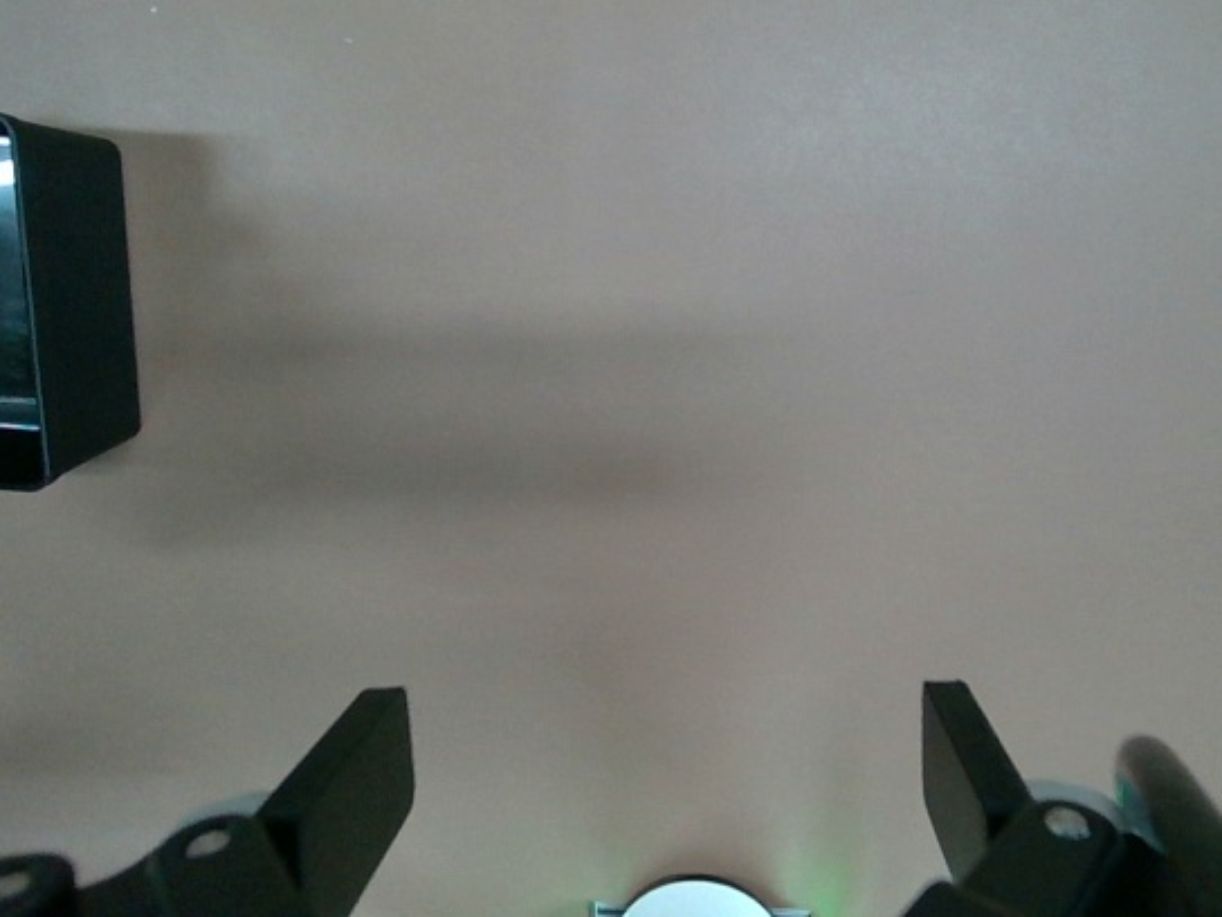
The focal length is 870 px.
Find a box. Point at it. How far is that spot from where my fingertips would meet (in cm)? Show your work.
Where the fingertips would meet: pixel (667, 697), depth ≈ 16.4 cm
Box: pixel (61, 300), depth ≈ 55.4 cm
Ahead = object depth - fingertip depth = 55.4 - 16.4 = 39.0 cm
Right of the fingertips ≈ -41.6 cm
Down from the fingertips ≈ -11.2 cm
Total distance = √(ahead² + right² + down²) = √(39.0² + (-41.6)² + (-11.2)²) = 58.1 cm
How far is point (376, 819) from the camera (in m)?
0.134
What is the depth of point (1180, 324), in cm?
61.4
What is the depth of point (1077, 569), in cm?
65.2
